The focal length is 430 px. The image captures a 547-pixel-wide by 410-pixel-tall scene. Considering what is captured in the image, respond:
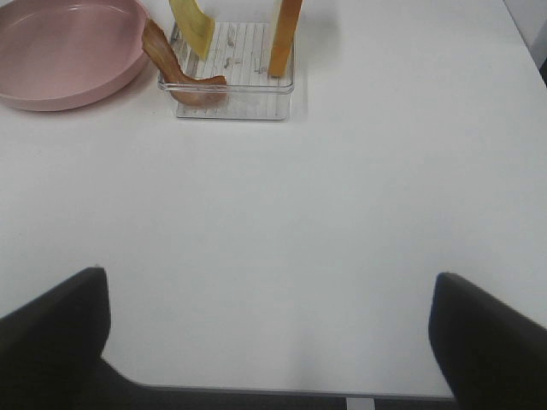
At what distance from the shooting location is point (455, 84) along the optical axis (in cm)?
47.4

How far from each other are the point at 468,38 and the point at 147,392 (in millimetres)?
508

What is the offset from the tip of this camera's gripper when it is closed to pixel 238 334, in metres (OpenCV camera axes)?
(-0.027, 0.077, 0.202)

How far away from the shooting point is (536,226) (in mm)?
372

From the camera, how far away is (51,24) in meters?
0.53

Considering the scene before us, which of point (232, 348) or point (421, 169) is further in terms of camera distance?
point (421, 169)

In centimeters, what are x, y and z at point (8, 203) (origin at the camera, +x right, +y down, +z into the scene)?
(-24.0, 1.2, 39.1)

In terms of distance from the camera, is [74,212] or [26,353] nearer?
[26,353]

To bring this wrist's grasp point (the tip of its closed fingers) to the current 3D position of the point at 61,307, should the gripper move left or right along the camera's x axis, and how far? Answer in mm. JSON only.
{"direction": "left", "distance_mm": 46}

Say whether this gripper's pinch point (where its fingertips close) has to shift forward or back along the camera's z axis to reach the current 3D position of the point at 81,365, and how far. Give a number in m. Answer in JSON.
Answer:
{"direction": "back", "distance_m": 0.017}

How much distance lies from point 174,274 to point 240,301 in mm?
59

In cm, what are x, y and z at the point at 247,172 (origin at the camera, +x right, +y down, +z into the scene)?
(-2.5, -1.7, 40.9)

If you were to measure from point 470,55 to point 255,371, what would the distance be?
1.380ft

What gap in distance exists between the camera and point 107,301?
0.12 meters

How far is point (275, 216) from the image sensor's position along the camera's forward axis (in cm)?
38.0

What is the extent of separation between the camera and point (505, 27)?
53.0 cm

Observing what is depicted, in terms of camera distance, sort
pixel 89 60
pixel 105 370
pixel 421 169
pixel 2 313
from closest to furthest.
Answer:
pixel 105 370 → pixel 2 313 → pixel 421 169 → pixel 89 60

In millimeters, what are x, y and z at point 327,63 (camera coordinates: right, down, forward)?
(63, -147, 497)

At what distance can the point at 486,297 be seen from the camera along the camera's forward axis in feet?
0.34

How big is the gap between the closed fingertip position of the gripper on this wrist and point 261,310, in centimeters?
22.1

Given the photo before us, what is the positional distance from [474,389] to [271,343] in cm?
23.4

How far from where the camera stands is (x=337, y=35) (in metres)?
0.53

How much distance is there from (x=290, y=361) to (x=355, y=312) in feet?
0.20

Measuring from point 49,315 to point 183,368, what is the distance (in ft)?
0.80

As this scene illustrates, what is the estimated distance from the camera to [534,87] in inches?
18.51

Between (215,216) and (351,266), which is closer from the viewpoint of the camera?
(351,266)

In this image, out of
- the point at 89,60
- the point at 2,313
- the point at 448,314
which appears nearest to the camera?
the point at 448,314
